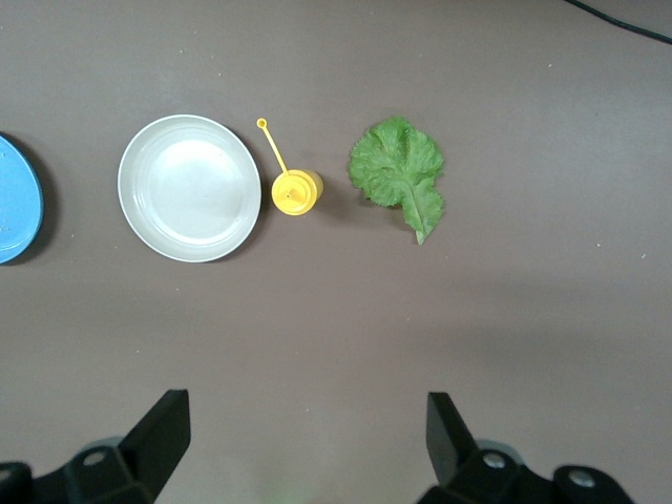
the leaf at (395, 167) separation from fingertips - 424 millimeters.
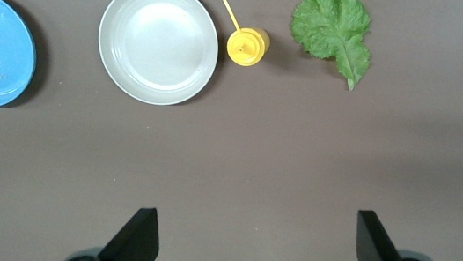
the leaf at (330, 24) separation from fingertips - 424 millimeters.
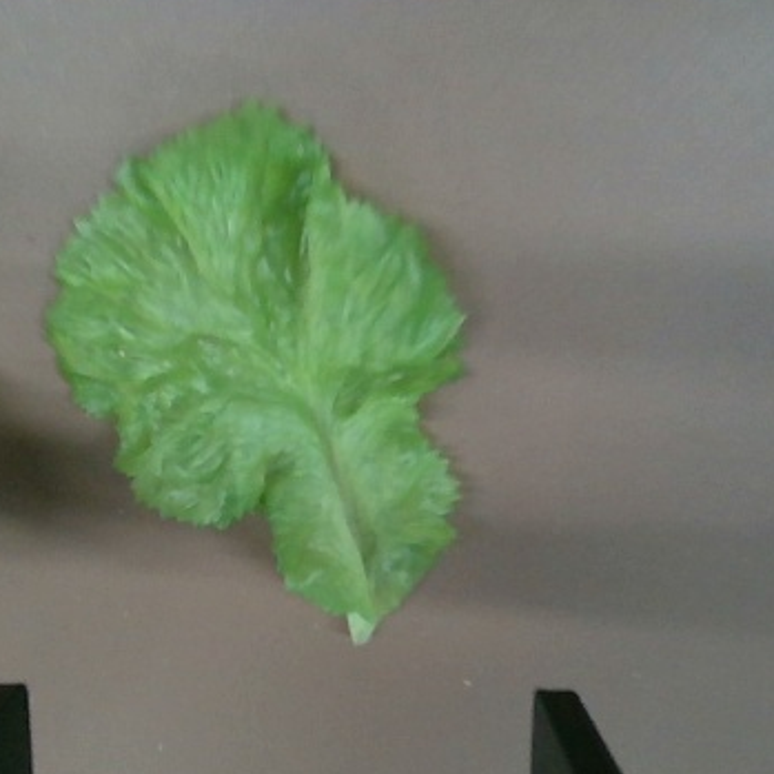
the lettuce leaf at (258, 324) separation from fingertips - 120 millimeters.
